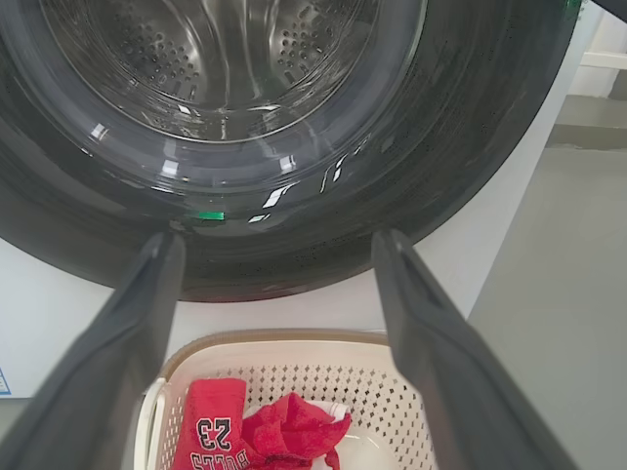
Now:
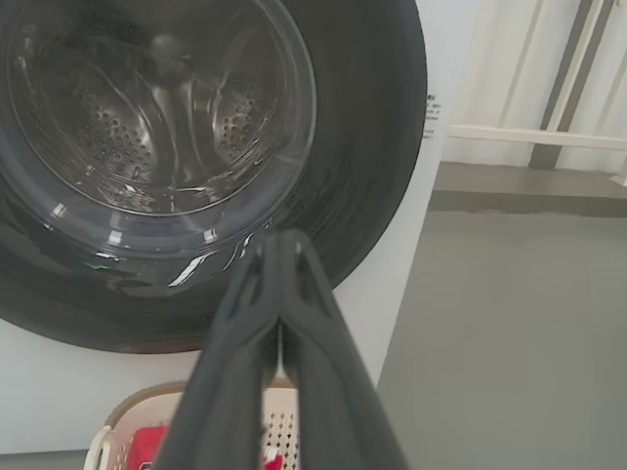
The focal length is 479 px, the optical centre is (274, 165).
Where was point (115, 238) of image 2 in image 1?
[170, 169]
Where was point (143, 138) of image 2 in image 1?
[190, 55]
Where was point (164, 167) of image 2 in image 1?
[216, 88]
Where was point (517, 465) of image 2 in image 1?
[604, 429]
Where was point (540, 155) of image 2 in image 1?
[624, 84]
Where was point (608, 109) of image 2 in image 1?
out of view
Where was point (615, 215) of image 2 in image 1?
out of view
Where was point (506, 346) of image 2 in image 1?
[588, 296]
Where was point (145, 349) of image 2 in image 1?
[201, 299]
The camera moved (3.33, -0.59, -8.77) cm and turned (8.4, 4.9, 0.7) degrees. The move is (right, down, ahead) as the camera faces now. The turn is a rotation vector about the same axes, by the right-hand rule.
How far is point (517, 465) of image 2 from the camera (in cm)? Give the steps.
In image 1: (604, 429)
Lens distortion: too large to triangulate
Depth by eye ≈ 64.4 cm
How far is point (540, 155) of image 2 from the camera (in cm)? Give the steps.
In image 1: (624, 84)
Lens distortion: too large to triangulate
Depth by eye ≈ 171.9 cm
